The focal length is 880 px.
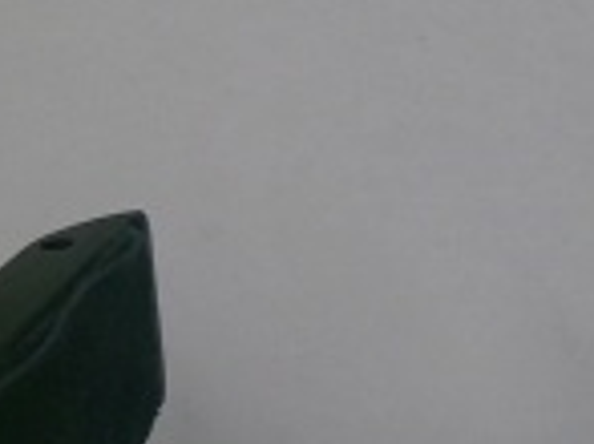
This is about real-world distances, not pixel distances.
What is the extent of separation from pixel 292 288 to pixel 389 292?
18 millimetres

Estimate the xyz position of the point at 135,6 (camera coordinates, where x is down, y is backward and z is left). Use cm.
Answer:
(-5.0, -20.9, 3.6)

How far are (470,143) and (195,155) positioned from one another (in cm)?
6.2

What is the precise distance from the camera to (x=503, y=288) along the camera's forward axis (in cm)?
17.1

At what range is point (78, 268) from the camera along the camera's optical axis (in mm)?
84

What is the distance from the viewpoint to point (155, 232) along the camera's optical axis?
0.543ft

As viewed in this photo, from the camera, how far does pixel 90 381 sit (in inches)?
3.21

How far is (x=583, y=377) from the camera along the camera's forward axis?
159mm

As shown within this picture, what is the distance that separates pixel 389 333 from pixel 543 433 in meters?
0.033

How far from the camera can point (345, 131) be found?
0.635ft

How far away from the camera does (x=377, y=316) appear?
16.1cm

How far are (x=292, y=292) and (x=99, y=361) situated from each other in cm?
8.1

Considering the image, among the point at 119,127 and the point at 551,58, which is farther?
the point at 551,58

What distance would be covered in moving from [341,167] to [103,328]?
0.106m

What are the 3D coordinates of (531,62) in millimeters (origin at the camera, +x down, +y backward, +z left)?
(-42, -225, -62)

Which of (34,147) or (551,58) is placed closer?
(34,147)

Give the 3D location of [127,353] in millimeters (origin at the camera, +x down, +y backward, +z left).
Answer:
(13, -89, 16)

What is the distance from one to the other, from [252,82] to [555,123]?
7.4 centimetres

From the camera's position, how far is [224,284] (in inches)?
6.29

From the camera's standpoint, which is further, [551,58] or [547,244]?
[551,58]

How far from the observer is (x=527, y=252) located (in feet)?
0.585
